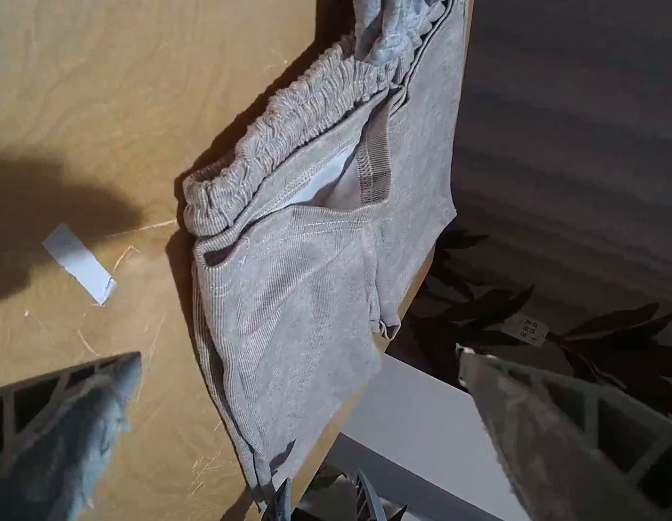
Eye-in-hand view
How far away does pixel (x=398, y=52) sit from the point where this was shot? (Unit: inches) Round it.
9 inches.

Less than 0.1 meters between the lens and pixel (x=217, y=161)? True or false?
False.

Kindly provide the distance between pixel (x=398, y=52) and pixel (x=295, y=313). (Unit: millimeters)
198 millimeters.

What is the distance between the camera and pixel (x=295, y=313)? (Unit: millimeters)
348 millimeters.

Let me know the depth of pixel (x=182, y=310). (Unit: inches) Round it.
9 inches.

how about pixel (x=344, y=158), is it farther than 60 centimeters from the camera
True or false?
False.

